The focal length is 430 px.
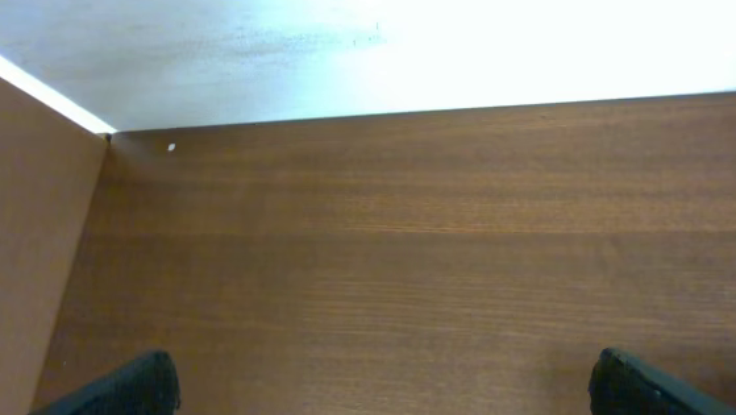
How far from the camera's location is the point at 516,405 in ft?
1.213

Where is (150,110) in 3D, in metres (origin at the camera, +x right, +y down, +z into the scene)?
(-0.275, -0.123, 0.556)

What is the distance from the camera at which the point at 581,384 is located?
1.190 feet

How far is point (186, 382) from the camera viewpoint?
17.82 inches

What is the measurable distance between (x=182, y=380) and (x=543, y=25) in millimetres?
497

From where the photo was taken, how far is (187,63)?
1.524ft

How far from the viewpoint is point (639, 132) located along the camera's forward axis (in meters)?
0.428

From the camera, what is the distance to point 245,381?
17.23 inches

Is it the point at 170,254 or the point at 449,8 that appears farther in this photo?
the point at 170,254

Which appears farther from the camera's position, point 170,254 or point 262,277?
point 170,254

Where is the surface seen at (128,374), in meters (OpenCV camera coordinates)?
(-0.045, 0.031, 0.081)

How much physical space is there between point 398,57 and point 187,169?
12.04 inches

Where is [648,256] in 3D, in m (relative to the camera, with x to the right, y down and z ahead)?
(0.264, 0.046, 0.386)

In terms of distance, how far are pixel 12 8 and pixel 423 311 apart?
478 millimetres

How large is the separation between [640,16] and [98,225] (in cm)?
63.6

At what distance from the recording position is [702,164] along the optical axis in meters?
0.402

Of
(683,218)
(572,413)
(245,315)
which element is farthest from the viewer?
(245,315)

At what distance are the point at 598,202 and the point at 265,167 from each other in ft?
1.225

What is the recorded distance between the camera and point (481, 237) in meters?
0.431

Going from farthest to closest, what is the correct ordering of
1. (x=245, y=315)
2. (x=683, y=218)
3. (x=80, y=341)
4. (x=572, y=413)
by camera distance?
(x=80, y=341) → (x=245, y=315) → (x=683, y=218) → (x=572, y=413)

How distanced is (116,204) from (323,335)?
33.2 cm

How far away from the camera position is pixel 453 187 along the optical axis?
45.7 centimetres

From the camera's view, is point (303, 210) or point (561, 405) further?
point (303, 210)
